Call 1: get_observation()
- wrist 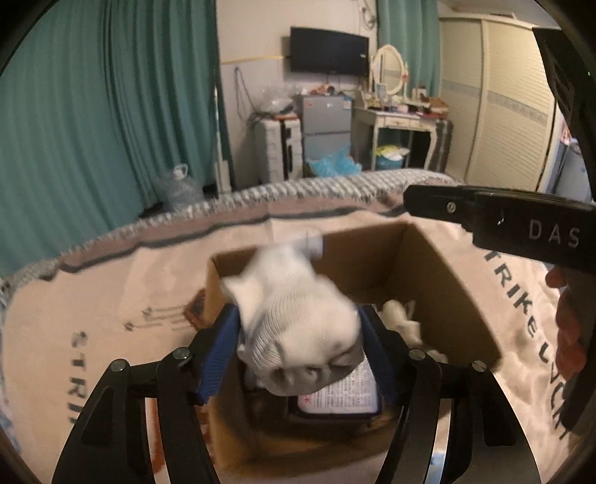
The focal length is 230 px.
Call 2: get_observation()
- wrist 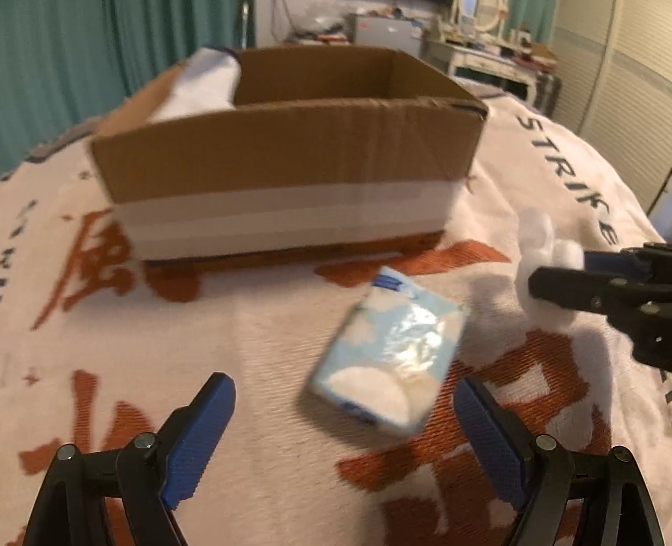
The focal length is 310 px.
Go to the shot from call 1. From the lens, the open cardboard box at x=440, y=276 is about 19 cm away.
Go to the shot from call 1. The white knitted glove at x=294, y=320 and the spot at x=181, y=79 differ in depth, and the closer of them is the white knitted glove at x=294, y=320.
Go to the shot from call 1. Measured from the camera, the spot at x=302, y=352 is 10 cm away.
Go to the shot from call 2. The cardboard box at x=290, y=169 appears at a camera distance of 14 cm.
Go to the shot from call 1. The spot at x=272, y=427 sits 18 cm from the camera.
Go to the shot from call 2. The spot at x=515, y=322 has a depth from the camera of 16 cm.
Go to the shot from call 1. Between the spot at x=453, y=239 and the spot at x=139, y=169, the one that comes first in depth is the spot at x=453, y=239.
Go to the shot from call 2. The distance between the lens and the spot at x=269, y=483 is 11 cm.
